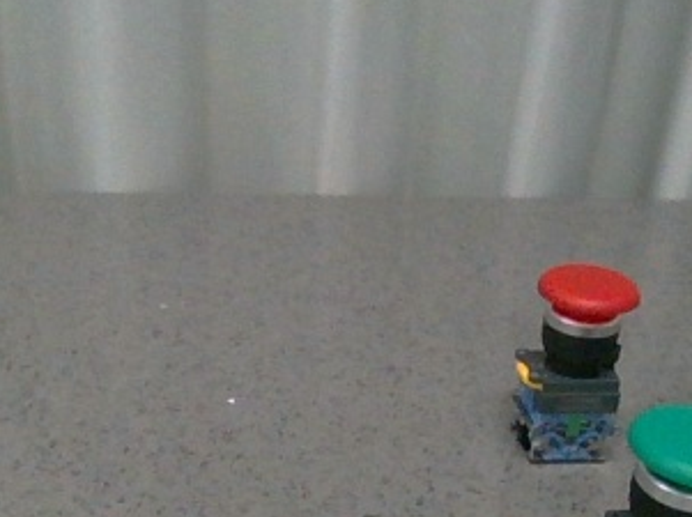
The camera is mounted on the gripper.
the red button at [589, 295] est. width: 4 cm.
